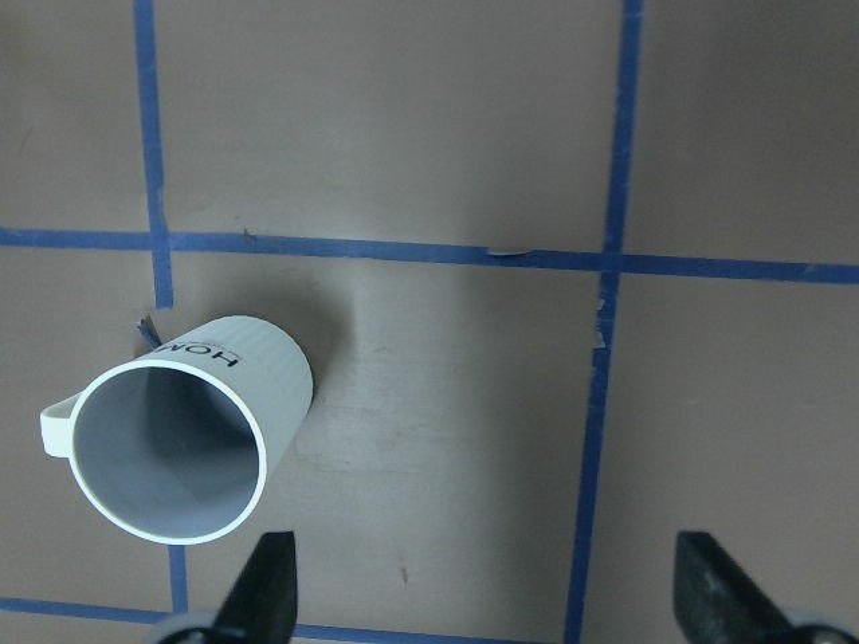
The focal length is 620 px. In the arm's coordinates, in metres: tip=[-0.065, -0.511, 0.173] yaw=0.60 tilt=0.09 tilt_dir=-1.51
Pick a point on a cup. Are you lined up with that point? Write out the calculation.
Cup: pixel (187, 430)
Spot straight below the gripper: (473, 365)
Error right in the image ≈ -0.154 m
Error up in the image ≈ -0.029 m
Image right, in the arm's axes = (cos(yaw), sin(yaw)) = (cos(0.60), sin(0.60)) = (0.825, 0.565)
Image up, in the arm's axes = (-sin(yaw), cos(yaw)) = (-0.565, 0.825)
Move = error right * image right + error up * image up = -0.154 * (0.825, 0.565) + (-0.029) * (-0.565, 0.825) = (-0.111, -0.111) m
Goal = tip + move = (-0.065, -0.511) + (-0.111, -0.111) = (-0.176, -0.622) m
Length of the move = sqrt((-0.111)^2 + (-0.111)^2) = 0.157 m
Lined up (within 0.02 m)? 0.157 >= 0.02, so no
